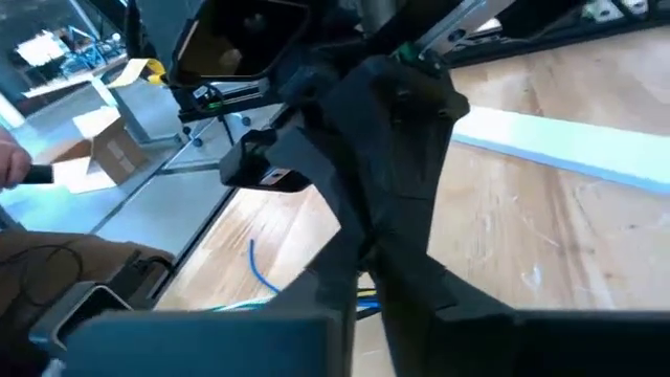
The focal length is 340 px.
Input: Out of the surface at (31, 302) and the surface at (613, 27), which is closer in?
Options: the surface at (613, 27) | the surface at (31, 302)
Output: the surface at (613, 27)
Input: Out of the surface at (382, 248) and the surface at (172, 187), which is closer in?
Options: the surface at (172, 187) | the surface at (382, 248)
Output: the surface at (382, 248)
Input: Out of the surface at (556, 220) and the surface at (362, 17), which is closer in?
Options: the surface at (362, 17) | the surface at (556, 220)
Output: the surface at (362, 17)
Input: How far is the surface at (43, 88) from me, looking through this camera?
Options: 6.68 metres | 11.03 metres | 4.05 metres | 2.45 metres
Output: 2.45 metres
